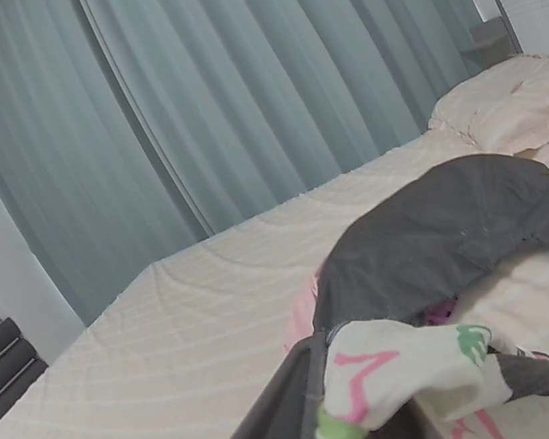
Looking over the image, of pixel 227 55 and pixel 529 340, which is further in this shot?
pixel 227 55

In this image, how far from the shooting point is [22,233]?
240.6cm

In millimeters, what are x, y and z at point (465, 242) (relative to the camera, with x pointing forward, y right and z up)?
(440, 263, -39)

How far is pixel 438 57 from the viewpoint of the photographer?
1.373m

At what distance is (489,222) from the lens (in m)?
0.434

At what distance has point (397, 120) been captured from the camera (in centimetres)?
145.7

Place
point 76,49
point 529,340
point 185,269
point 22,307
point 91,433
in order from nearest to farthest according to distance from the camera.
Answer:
point 529,340 < point 91,433 < point 185,269 < point 76,49 < point 22,307

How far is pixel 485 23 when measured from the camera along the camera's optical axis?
44.91 inches

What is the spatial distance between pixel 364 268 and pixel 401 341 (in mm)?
407

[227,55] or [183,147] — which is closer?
[227,55]

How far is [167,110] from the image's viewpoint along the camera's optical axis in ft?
5.605

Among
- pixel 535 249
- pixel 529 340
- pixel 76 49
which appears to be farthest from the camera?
pixel 76 49

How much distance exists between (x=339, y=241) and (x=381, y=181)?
0.504 meters

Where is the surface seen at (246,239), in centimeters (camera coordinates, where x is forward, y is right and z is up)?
(126.9, -10.3, -7.2)

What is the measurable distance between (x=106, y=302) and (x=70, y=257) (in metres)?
0.392

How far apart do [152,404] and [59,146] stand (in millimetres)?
1912

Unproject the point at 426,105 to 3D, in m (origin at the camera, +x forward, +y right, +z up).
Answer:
(1.453, 0.705, 0.521)

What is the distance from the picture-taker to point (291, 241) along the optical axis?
99.3cm

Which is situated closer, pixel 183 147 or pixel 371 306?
pixel 371 306

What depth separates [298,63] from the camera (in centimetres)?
145.9

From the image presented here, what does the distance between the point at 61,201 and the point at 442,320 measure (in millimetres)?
2377

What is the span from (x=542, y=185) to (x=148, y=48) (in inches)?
70.08

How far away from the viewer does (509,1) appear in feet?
2.761
